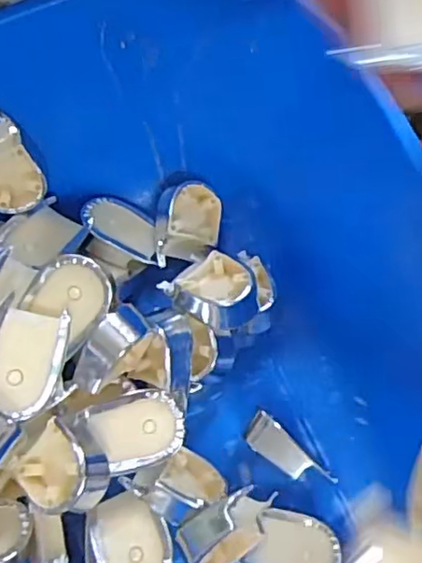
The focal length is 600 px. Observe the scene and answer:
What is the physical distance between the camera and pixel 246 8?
37.7cm

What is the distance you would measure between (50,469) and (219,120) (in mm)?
269

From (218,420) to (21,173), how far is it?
0.235 metres

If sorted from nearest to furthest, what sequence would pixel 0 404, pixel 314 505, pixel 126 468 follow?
pixel 0 404 < pixel 126 468 < pixel 314 505

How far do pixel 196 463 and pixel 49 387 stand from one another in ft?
0.430

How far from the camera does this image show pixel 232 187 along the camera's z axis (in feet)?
1.571

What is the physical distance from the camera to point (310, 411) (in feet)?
1.533

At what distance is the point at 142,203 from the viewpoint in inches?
19.44

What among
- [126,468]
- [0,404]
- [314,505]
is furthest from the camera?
[314,505]

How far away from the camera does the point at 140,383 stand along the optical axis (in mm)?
434

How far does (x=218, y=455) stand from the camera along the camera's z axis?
1.499 feet

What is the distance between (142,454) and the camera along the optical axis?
40.8 cm

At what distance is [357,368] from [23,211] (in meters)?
0.275

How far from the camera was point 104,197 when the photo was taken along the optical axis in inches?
18.89

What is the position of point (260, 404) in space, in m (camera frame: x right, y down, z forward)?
(0.039, 0.096, 0.472)

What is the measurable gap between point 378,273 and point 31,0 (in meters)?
0.291

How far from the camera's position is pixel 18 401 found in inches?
14.26

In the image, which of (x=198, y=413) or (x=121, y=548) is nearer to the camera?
(x=121, y=548)

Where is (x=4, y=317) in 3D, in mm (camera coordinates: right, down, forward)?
(-126, 22, 371)

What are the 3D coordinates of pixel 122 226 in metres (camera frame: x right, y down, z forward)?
(-0.069, -0.044, 0.469)

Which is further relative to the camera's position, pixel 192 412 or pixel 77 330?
pixel 192 412

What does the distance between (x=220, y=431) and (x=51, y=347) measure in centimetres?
15.5

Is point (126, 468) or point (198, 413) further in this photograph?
point (198, 413)
